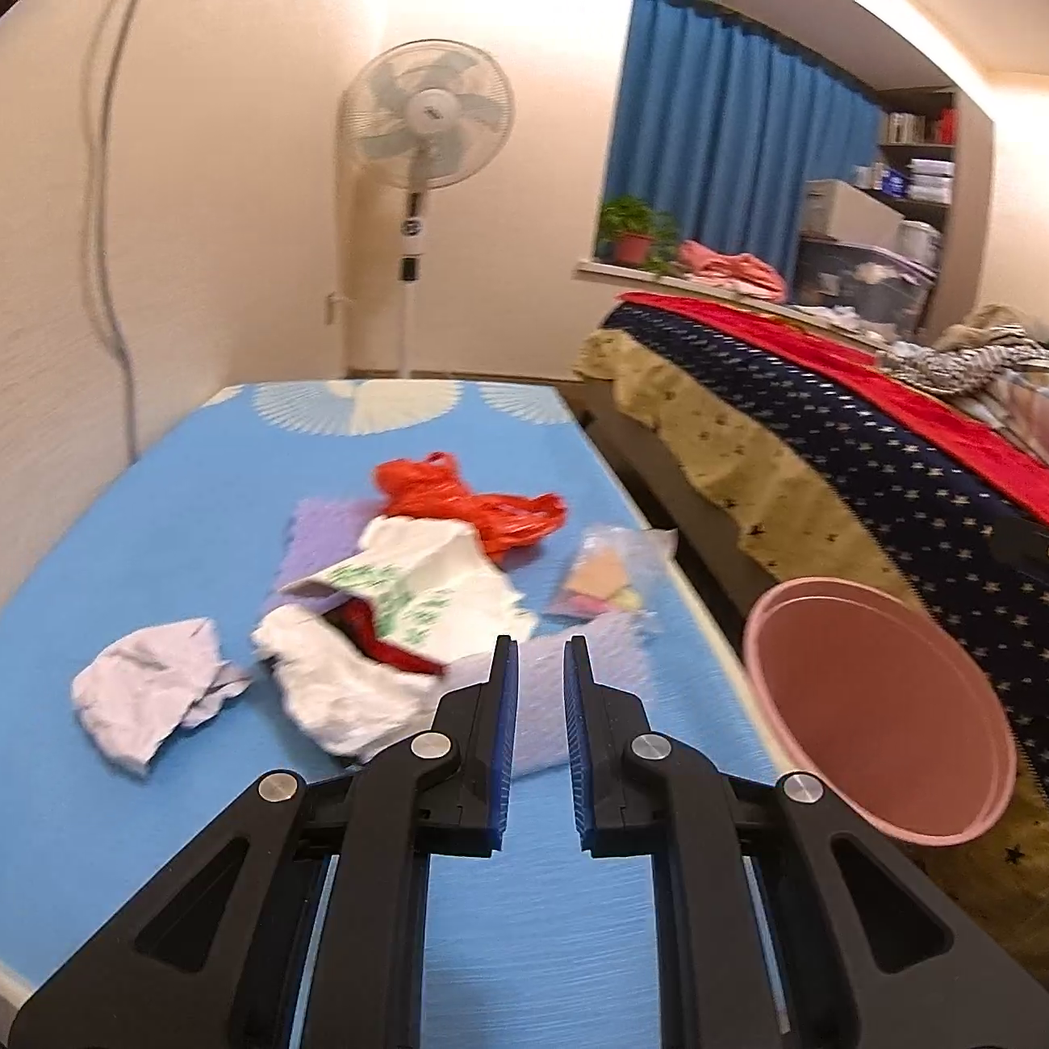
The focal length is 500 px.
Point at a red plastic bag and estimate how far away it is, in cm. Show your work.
Location: (419, 490)
Edge pixels: (374, 469), (545, 534)
Span in pixels = √((545 - 374)² + (534 - 469)²) = 183 px
Physical span ≈ 11.9 cm
Distance = focal length × physical span / span in pixels = 500 × 11.9 / 183 = 32.5 cm
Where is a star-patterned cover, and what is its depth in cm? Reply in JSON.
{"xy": [912, 500], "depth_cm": 36.6}
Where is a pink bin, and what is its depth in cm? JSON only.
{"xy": [871, 697], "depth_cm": 36.5}
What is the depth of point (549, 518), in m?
0.333
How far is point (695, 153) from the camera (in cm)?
179.5
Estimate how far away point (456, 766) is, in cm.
7.5
